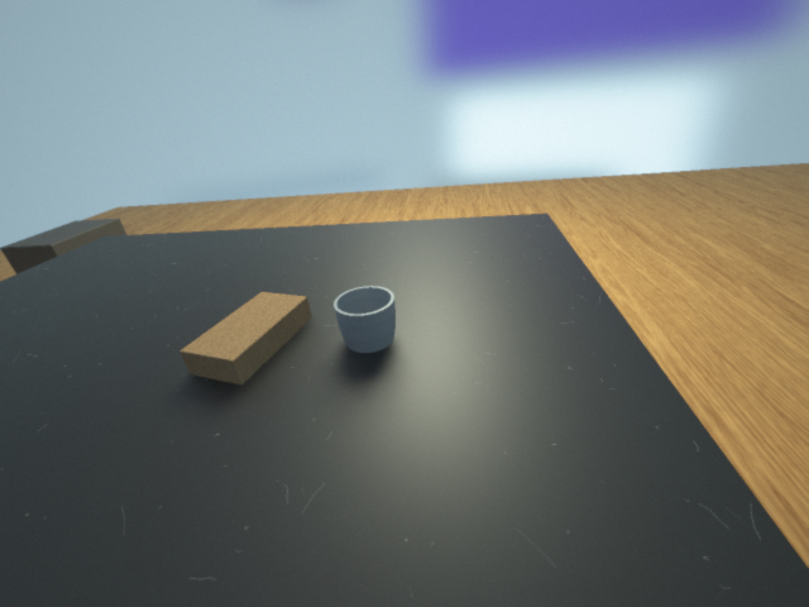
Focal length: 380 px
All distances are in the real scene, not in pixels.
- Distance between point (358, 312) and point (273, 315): 0.103 m
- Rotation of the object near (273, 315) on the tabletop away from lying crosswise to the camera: 70 deg
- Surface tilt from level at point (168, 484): 0 deg
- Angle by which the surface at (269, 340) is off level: 89 deg
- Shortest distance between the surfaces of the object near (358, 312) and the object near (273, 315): 0.065 m
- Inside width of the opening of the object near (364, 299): 0.063 m
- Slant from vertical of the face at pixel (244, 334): 90 deg
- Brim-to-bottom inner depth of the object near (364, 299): 0.045 m
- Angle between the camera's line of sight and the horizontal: 29 deg
